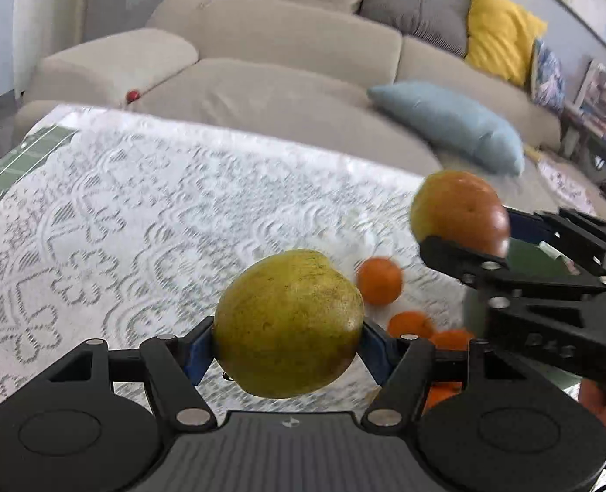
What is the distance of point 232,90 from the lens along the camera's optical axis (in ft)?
2.190

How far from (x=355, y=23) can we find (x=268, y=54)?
360 millimetres

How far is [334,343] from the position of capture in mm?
114

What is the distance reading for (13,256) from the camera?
0.745 feet

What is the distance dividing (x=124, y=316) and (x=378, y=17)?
52.62 inches

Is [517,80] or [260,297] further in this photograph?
[517,80]

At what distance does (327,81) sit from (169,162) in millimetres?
665

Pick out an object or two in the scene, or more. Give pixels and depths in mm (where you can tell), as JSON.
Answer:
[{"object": "yellow cushion", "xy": [502, 37], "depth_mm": 1009}, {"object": "lace tablecloth", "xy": [114, 224]}, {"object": "yellow-green fruit", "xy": [289, 322], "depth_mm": 111}, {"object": "light blue cushion", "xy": [450, 124], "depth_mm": 709}]

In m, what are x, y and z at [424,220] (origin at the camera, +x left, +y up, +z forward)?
(-0.068, 0.014, 0.174)

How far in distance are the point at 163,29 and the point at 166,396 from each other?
1.334m

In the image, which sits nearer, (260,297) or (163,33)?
(260,297)

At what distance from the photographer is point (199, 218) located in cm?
33.7

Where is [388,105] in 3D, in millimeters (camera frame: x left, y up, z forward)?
(-219, 357, 756)

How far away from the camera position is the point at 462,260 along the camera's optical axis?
15.0cm

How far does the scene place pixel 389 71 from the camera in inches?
43.09

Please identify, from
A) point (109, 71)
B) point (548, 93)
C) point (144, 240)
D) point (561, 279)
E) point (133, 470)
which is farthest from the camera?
point (548, 93)

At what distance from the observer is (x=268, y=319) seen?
0.369 ft

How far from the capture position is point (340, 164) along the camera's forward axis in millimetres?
522
